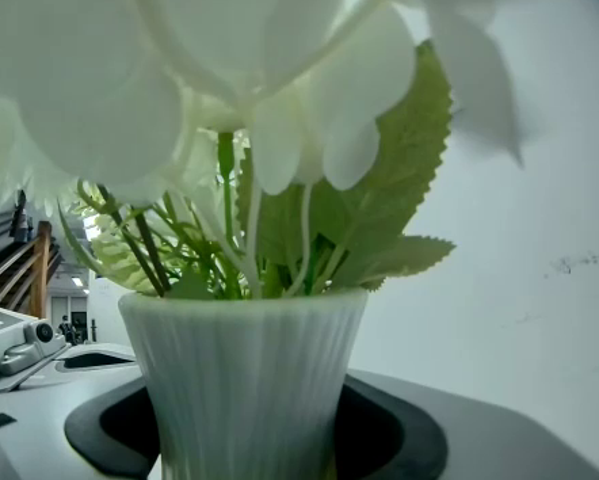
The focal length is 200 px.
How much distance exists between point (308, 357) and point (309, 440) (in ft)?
0.15

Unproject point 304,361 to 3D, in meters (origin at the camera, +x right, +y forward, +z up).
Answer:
(0.003, 0.062, -0.040)

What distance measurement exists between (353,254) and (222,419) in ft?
0.26

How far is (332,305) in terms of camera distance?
0.07 metres

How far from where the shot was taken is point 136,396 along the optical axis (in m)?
0.05

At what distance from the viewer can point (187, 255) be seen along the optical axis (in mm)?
69

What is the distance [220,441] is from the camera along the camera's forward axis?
5.3cm

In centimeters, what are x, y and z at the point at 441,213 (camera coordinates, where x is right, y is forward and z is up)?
(31.5, 43.2, 6.5)

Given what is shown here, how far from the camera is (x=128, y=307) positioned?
54 mm

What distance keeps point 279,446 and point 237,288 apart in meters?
0.07

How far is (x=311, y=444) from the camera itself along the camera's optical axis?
6.5 cm

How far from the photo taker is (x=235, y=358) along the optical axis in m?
0.05

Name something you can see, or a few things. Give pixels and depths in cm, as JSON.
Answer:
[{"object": "vase", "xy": [244, 444], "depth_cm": 5.4}]

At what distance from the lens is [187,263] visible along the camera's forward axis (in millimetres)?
68

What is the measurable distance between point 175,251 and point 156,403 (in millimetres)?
65
